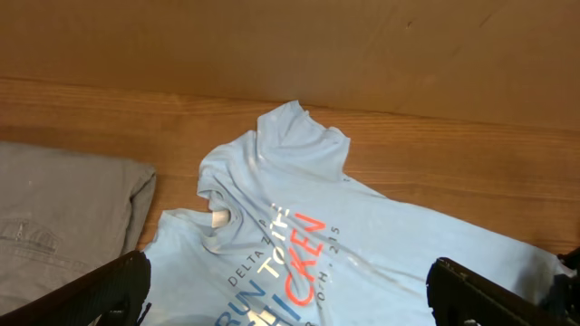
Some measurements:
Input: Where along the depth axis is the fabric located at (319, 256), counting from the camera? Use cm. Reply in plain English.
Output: The distance from the camera to the fabric located at (319, 256) comes out to 49.9 cm.
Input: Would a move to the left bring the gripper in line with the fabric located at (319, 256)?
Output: no
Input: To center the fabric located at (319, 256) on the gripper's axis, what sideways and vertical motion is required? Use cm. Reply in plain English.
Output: To line the gripper up with the fabric located at (319, 256) in its own frame, it should move 4.7 cm right and 28.8 cm down.
